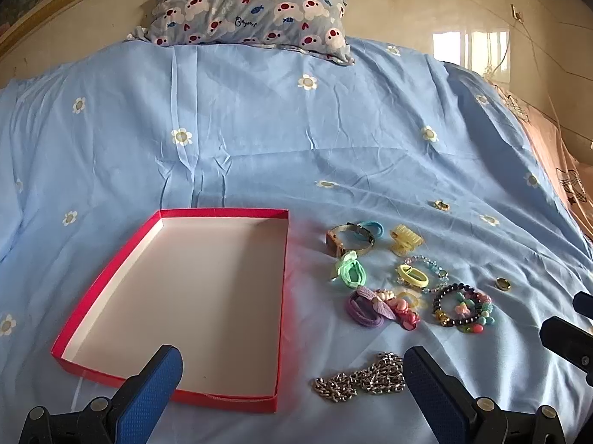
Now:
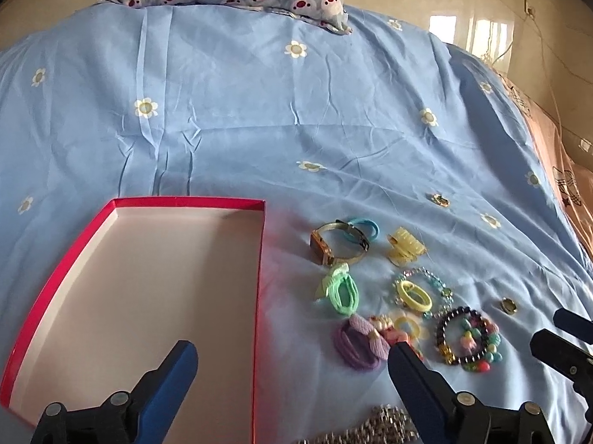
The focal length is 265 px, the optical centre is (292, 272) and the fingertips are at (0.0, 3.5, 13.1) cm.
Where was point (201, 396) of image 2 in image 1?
[236, 348]
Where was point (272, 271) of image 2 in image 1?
[295, 262]
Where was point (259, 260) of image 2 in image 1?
[284, 255]
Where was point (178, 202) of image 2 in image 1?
[216, 213]
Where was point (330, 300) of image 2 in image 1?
[341, 278]
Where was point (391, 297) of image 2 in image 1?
[393, 278]
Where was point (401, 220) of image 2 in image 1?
[403, 221]
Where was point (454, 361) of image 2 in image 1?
[448, 322]
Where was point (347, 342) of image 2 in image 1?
[356, 307]
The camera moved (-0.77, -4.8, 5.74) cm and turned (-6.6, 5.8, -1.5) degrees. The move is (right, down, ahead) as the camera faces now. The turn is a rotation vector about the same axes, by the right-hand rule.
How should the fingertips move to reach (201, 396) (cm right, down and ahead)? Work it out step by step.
In image 1: (236, 348)
Lens distortion: too large to triangulate
Estimated depth ≈ 16.1 cm
Right of the camera ≈ -6.3 cm
Down from the camera ≈ 8.6 cm
From the fingertips = (right, down, depth) − fingertips = (-6.3, 8.6, 16.1) − (0.0, 3.5, 13.1) = (-6.3, 5.1, 3.0) cm
Between the fingers? no
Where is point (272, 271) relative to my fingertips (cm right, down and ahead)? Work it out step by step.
In image 1: (295, 262)
Lens distortion: small
Without the rotation = (295, 262) rotated by (6.6, -5.8, 1.5) degrees = (269, 231)
Disparity in y = 231 − 271 = -40 px
Pixels from centre = 231 − 272 = -41 px
Depth = (focal length × move down − pixels from centre × move ahead) ÷ disparity = (265 × (-4.8) − (-41) × 5.74) ÷ (-40) = (-1272 − (-235.34)) ÷ (-40) = -1036.66 ÷ (-40) = 25.9 cm
Right of the camera = (x − centre x) × depth ÷ focal length = (272 − 292) × 25.9 ÷ 265 = -2.0 cm
Down from the camera = (y − centre y) × depth ÷ focal length = (271 − 272) × 25.9 ÷ 265 = -0.1 cm
From the fingertips = (right, down, depth) − fingertips = (-2.0, -0.1, 25.9) − (0.0, 3.5, 13.1) = (-2.0, -3.6, 12.8) cm
Between the fingers? no
